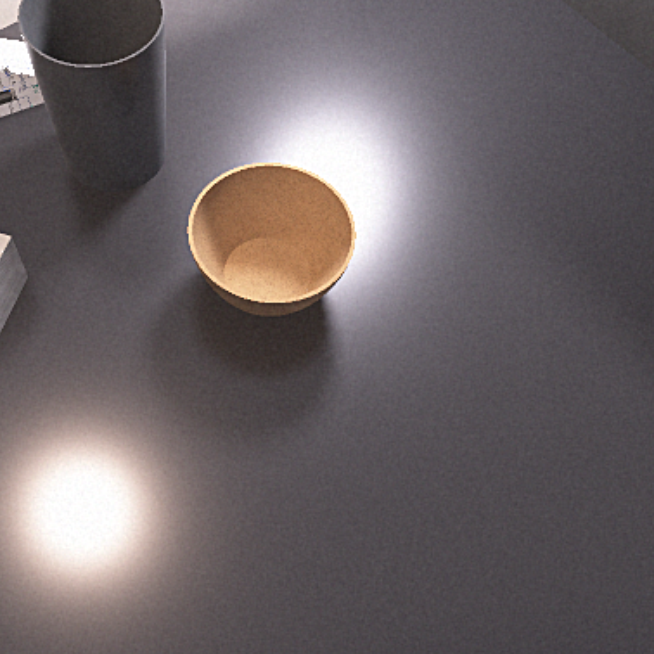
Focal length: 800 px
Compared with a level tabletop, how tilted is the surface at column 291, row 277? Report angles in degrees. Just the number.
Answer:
0
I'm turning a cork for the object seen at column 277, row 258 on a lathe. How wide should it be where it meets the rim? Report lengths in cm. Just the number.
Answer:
15.6
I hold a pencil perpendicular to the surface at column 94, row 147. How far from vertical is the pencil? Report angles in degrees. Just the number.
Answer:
87
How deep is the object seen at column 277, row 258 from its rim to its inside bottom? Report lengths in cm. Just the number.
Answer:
8.3
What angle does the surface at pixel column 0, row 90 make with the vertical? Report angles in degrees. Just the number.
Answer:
0
